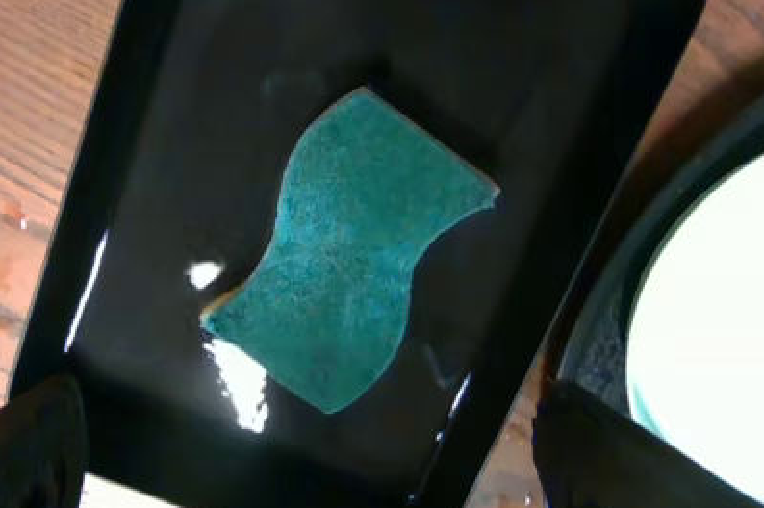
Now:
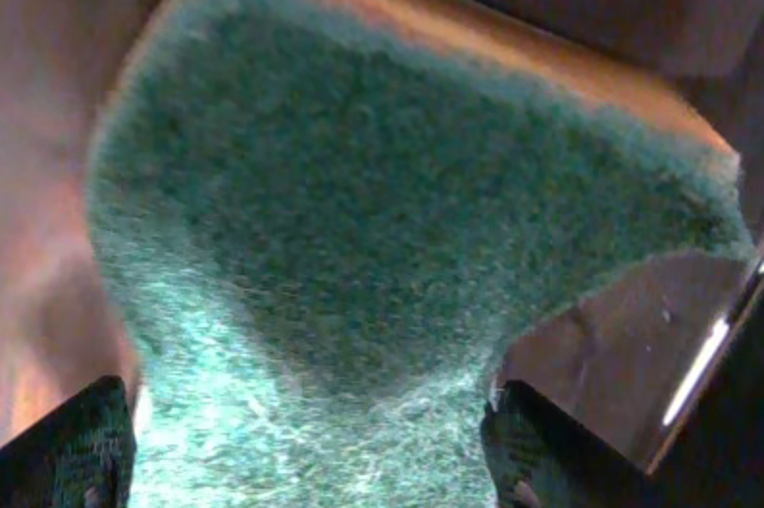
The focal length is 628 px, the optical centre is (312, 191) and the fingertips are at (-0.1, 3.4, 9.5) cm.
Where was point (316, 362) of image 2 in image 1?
[353, 224]
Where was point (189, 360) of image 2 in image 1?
[303, 222]
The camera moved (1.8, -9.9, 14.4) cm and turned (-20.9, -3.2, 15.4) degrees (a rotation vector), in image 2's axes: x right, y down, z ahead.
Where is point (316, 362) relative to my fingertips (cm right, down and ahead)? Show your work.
In image 1: (353, 224)
Lens distortion: small
Without the rotation = (353, 224) rotated by (20.9, 3.2, -15.4) degrees = (367, -28)
Parallax in y = -28 - 362 = -390 px
Pixels from centre = -28 - 191 = -219 px
Depth = (focal length * move down - pixels from centre * move ahead) / parallax = (628 * (-9.9) - (-219) * 14.4) / (-390) = (-6217.2 - (-3153.6)) / (-390) = -3063.6 / (-390) = 7.9 cm
Right of the camera = (x - centre x) * depth / focal length = (316 - 312) * 7.9 / 628 = 0.1 cm
Down from the camera = (y - centre y) * depth / focal length = (362 - 191) * 7.9 / 628 = 2.2 cm
Offset = (right, down, depth) - fingertips = (0.1, 2.2, 7.9) - (-0.1, 3.4, 9.5) = (0.2, -1.2, -1.6) cm
Between the fingers? no
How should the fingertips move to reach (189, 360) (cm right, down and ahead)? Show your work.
In image 1: (303, 222)
Lens distortion: small
Without the rotation = (303, 222) rotated by (20.9, 3.2, -15.4) degrees = (315, -15)
Parallax in y = -15 - 360 = -375 px
Pixels from centre = -15 - 191 = -206 px
Depth = (focal length * move down - pixels from centre * move ahead) / parallax = (628 * (-9.9) - (-206) * 14.4) / (-375) = (-6217.2 - (-2966.4)) / (-375) = -3250.8 / (-375) = 8.7 cm
Right of the camera = (x - centre x) * depth / focal length = (189 - 312) * 8.7 / 628 = -1.7 cm
Down from the camera = (y - centre y) * depth / focal length = (360 - 191) * 8.7 / 628 = 2.3 cm
Offset = (right, down, depth) - fingertips = (-1.7, 2.3, 8.7) - (-0.1, 3.4, 9.5) = (-1.6, -1.1, -0.8) cm
Between the fingers? maybe
